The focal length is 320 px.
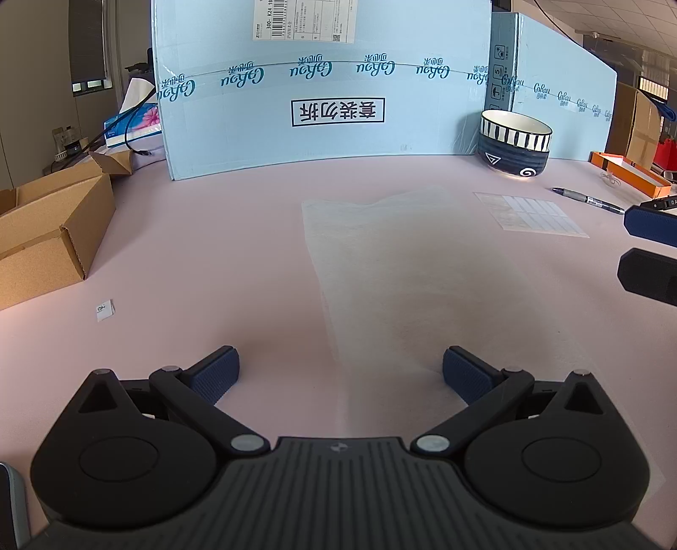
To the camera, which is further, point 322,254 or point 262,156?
point 262,156

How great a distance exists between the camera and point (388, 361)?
154 mm

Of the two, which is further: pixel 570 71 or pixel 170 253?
pixel 570 71

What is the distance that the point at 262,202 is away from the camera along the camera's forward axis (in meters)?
0.304

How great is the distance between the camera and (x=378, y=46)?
1.093 ft

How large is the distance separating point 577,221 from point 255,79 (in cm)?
42.3

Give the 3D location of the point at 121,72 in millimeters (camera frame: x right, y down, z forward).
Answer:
(-2588, -2405, 2493)

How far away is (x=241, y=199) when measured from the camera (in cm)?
31.1

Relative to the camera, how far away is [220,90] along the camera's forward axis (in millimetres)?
321

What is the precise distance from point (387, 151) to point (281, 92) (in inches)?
6.82

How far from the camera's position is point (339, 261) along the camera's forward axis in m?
0.222

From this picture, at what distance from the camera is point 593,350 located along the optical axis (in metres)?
0.148

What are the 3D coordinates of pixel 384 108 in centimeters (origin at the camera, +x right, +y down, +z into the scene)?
(6.2, -22.9, 39.0)

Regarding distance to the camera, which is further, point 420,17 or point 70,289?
point 420,17

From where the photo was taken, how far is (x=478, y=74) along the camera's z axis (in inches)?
14.88

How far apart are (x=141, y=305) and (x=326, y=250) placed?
0.455ft

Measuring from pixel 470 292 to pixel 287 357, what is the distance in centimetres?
12.2

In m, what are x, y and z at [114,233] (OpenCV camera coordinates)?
(-0.230, -0.043, 0.264)

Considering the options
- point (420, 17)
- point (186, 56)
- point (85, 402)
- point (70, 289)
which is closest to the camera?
point (85, 402)

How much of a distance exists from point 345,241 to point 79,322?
0.211 meters

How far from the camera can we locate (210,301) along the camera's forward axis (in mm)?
188

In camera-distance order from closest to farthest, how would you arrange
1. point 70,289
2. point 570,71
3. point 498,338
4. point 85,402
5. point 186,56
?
point 85,402 < point 498,338 < point 70,289 < point 186,56 < point 570,71

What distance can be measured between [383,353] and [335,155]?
33.1 cm
